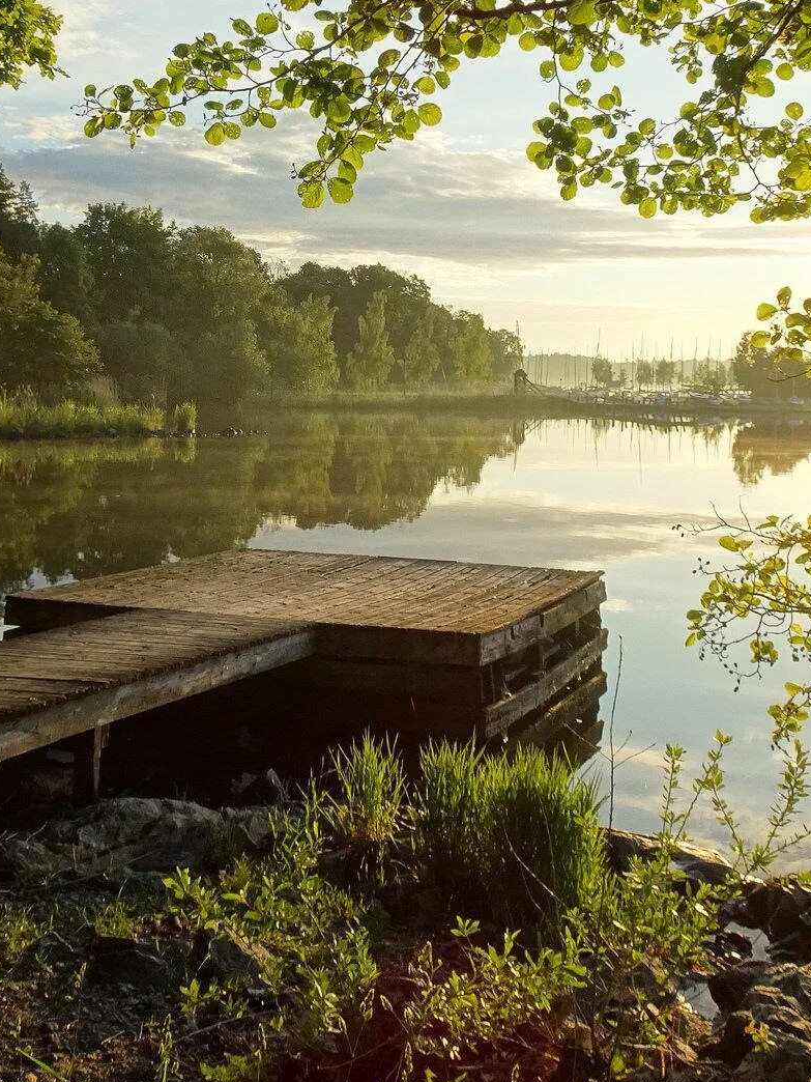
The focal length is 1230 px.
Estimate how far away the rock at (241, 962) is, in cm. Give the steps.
Opposite edges: (204, 954), (276, 972)
Actual span ≈ 25.6 cm
Span in pixels = sqrt((276 - 204)^2 + (972 - 954)^2) = 74 px
Distance = focal length * actual span / span in pixels = 1230 * 25.6 / 74 = 425.5 cm
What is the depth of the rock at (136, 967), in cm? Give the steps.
Opposite edges: (88, 955), (188, 970)
Actual span ≈ 35.7 cm
Span in pixels = sqrt((188 - 88)^2 + (970 - 955)^2) = 101 px
Distance = focal length * actual span / span in pixels = 1230 * 35.7 / 101 = 434.8 cm
